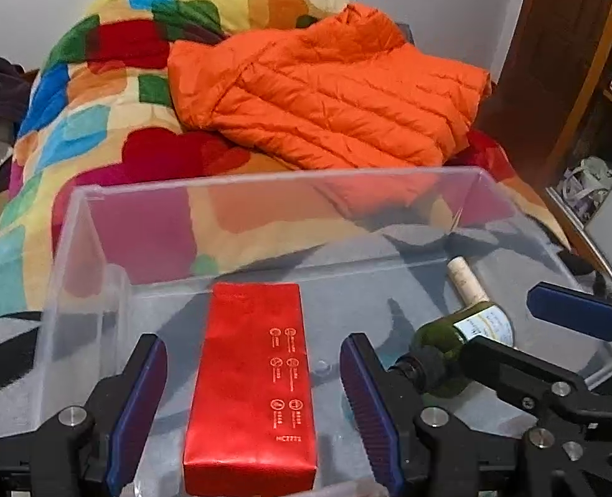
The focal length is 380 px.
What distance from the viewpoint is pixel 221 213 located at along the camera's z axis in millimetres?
207

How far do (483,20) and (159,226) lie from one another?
241.3cm

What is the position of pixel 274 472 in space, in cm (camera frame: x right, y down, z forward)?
(-1.0, 9.1, 13.6)

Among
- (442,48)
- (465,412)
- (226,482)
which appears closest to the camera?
(226,482)

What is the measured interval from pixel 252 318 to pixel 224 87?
1.263 feet

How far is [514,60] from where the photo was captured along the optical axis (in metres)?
1.931

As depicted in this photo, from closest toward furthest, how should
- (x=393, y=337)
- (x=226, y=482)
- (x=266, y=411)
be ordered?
(x=226, y=482), (x=266, y=411), (x=393, y=337)

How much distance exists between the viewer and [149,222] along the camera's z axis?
0.197m

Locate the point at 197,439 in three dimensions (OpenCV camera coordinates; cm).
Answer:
(-4.3, 7.9, 13.9)

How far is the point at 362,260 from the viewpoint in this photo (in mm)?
267

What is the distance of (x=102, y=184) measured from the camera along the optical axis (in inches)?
14.59

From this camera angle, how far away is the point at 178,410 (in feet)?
0.578

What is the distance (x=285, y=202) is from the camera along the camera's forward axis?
214 mm

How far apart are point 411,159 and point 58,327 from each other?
1.418 feet

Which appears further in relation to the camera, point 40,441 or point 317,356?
point 317,356

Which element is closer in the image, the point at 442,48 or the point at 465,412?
the point at 465,412

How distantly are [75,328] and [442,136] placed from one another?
0.469m

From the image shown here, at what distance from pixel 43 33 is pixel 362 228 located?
164.0 centimetres

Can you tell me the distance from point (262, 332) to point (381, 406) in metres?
0.127

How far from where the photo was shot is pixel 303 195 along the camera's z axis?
214 millimetres

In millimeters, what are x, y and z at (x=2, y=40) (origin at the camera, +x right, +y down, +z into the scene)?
(-1211, -875, 1023)

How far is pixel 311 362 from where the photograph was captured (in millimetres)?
208

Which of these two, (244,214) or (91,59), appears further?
(91,59)
